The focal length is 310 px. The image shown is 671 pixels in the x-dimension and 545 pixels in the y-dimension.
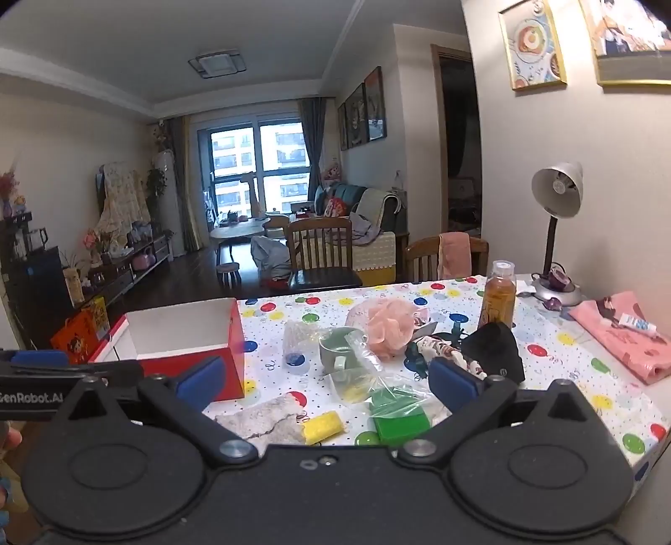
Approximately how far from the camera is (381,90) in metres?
2.357

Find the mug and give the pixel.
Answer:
[337,350]

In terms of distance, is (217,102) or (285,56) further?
(217,102)

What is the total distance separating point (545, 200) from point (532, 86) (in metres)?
0.571

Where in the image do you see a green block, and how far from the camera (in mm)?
(400,425), 386 mm

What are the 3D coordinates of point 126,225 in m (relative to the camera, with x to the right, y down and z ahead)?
(-2.557, -0.795, 3.247)

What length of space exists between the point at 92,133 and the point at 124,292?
1949 mm

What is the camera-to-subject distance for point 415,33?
1777mm

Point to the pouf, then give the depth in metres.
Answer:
(387,327), 0.549 metres

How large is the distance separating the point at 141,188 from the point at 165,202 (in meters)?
0.583

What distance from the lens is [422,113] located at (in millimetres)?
2051

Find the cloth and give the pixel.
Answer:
(256, 417)

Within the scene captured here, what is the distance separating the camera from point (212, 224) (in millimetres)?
5137

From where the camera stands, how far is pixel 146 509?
0.114 ft

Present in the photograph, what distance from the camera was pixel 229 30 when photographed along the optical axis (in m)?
1.997

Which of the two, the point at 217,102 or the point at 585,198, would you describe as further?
the point at 217,102

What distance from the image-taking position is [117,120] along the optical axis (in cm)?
300.4

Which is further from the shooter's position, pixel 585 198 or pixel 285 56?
pixel 285 56

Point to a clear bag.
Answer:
(377,377)

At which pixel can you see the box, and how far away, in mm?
(191, 340), 656 mm

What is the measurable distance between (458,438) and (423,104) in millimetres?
2533

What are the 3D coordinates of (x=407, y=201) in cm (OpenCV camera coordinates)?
(58.7, -68.0, 230.7)

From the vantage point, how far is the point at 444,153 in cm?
217.8
